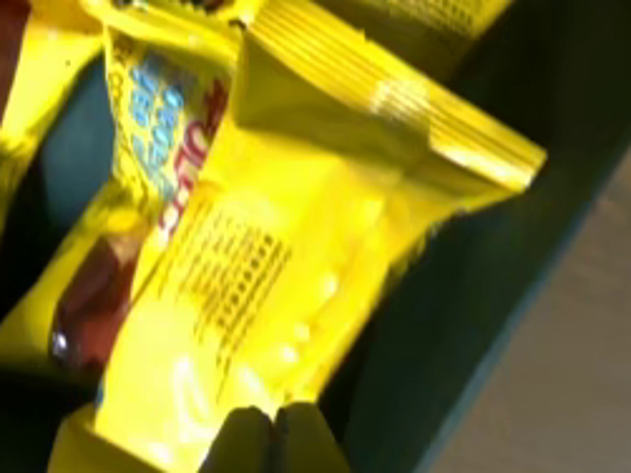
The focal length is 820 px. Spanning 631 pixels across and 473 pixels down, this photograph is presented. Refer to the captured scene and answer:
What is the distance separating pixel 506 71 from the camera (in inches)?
7.51

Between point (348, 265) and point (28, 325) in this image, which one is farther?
point (28, 325)

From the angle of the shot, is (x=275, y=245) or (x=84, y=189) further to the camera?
(x=84, y=189)

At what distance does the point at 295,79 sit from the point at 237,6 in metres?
0.026

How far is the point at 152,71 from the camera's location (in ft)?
0.563

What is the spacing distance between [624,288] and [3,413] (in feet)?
0.561

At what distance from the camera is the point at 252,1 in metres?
0.176

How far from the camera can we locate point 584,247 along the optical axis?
23.3cm

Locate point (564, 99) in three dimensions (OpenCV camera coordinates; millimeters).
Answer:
(50, -28, 167)

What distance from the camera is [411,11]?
0.175 metres

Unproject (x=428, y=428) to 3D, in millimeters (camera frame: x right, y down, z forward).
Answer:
(21, 36, 161)

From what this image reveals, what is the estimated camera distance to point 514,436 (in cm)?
25.7

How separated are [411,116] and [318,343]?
0.048 meters

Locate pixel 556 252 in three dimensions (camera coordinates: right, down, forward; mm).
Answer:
(41, 2, 143)

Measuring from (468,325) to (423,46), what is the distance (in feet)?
0.201

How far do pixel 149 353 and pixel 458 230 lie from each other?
76 mm

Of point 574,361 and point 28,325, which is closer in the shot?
point 28,325

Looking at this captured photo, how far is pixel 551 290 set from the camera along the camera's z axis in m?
0.238

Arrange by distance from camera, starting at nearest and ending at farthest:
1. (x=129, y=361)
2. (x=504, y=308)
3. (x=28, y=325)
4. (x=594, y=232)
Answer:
(x=504, y=308) < (x=129, y=361) < (x=28, y=325) < (x=594, y=232)

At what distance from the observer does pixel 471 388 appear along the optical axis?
6.04 inches

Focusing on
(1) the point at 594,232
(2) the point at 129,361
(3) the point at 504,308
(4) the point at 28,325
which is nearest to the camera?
(3) the point at 504,308

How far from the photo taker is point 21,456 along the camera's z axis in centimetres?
19.3
